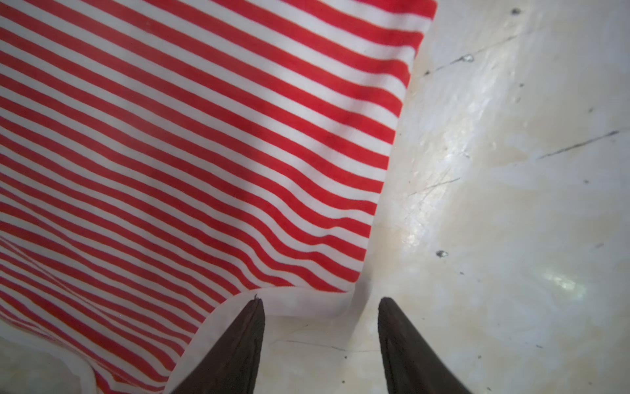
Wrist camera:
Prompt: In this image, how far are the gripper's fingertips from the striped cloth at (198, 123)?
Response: 9.5 centimeters

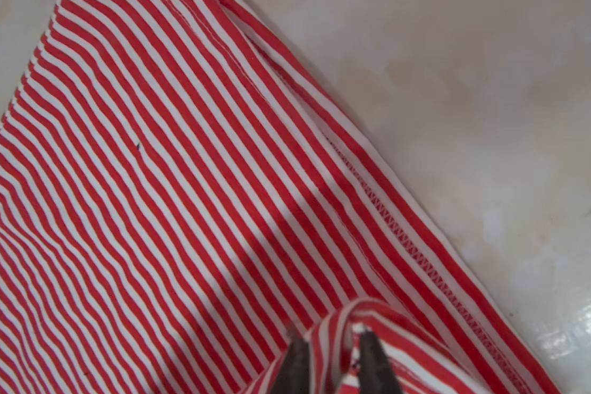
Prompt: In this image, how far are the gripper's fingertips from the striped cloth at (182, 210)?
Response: 11.2 centimeters

